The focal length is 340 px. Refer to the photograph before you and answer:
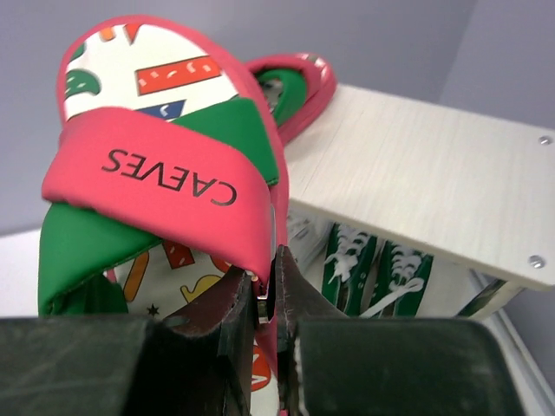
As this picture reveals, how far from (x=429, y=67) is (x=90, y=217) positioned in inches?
27.46

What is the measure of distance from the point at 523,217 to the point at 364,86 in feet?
1.38

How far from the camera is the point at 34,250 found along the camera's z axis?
74.9 cm

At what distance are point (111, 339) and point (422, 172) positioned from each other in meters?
0.37

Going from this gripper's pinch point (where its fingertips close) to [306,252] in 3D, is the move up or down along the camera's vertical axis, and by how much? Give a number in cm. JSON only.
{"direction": "down", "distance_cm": 5.1}

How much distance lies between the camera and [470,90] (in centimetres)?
60.3

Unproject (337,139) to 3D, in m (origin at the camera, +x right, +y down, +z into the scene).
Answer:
(0.067, -0.081, 0.392)

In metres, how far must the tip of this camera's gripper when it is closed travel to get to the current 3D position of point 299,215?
0.45

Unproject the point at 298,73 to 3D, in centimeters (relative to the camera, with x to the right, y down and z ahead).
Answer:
(2.0, -14.2, 35.3)

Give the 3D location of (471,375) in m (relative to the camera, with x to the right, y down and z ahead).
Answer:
(0.017, 0.015, 0.030)

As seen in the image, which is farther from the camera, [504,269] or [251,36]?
[251,36]

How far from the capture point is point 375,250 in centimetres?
57.8

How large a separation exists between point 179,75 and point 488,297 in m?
0.36

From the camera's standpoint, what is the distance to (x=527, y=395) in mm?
533

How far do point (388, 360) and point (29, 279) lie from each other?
0.87 m

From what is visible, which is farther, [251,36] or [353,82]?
[353,82]

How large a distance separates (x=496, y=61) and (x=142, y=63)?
0.57m

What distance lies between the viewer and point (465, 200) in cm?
32.9

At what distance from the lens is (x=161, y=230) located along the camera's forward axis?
0.354ft

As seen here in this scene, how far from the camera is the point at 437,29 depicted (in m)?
0.59

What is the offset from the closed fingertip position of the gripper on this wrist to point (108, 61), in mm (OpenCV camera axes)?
(-72, -87, 4)

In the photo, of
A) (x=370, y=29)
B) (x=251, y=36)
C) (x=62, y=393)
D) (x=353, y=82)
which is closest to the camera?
(x=62, y=393)

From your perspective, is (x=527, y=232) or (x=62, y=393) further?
(x=527, y=232)

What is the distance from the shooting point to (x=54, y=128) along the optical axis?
22.59 inches

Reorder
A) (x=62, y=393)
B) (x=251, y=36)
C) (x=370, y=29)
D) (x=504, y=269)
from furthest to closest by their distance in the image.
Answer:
(x=370, y=29) > (x=251, y=36) > (x=504, y=269) > (x=62, y=393)

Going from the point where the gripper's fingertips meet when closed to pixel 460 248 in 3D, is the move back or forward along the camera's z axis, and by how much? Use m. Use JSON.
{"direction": "forward", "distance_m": 0.150}

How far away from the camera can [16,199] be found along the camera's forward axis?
677 millimetres
